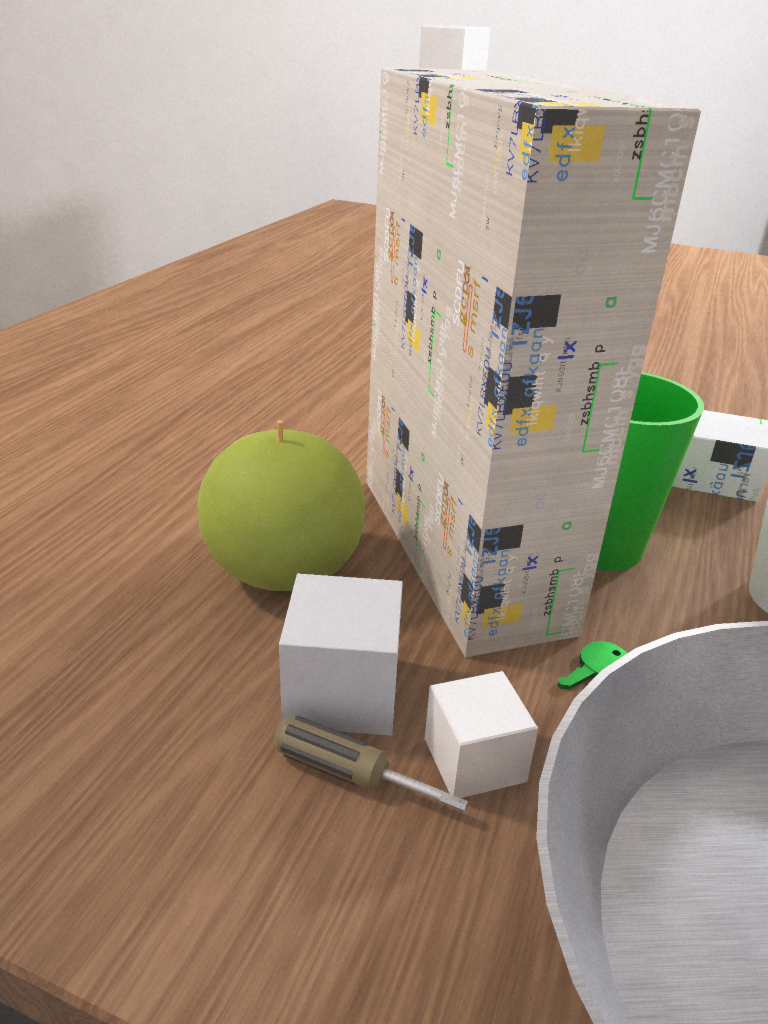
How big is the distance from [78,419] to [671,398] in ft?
1.286

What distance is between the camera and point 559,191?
0.264 m

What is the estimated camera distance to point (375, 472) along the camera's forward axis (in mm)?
478

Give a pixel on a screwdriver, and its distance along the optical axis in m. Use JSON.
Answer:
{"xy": [347, 758], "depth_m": 0.300}

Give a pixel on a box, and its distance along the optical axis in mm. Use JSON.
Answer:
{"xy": [512, 332], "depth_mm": 286}

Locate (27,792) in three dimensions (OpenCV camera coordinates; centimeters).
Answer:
(-13.3, 10.5, 29.7)

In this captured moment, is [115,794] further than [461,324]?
No

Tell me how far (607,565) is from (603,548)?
12 mm

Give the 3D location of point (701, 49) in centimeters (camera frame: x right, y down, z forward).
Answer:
(105.4, -153.5, 264.5)

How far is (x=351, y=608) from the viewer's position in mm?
325

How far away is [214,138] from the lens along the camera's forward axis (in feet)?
7.976

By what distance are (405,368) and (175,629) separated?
6.69 inches

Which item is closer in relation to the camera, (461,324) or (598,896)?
(598,896)

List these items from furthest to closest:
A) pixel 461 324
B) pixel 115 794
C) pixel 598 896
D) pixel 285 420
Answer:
pixel 285 420
pixel 461 324
pixel 115 794
pixel 598 896

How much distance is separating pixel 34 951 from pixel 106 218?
8.444 ft

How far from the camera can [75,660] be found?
35.7 centimetres

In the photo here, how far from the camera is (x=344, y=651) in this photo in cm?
30.5

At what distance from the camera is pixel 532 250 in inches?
10.71

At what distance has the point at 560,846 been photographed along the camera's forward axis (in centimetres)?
24.7
